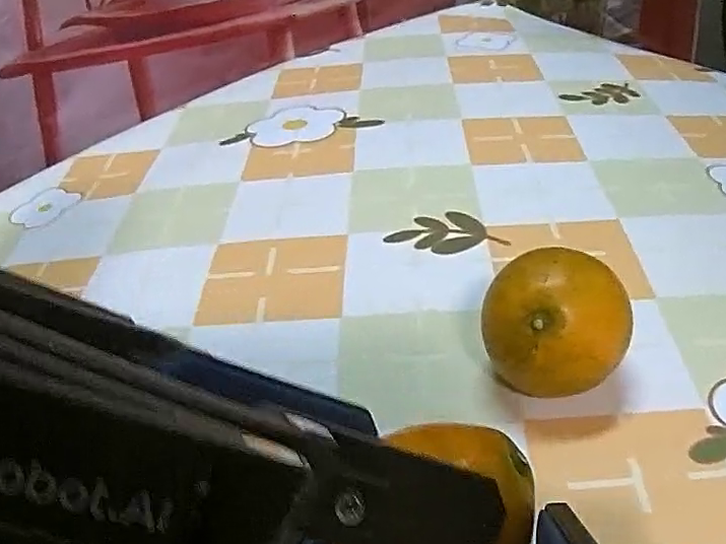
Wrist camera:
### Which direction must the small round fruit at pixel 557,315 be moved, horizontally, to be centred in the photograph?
left

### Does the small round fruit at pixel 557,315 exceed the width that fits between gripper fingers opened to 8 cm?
nope

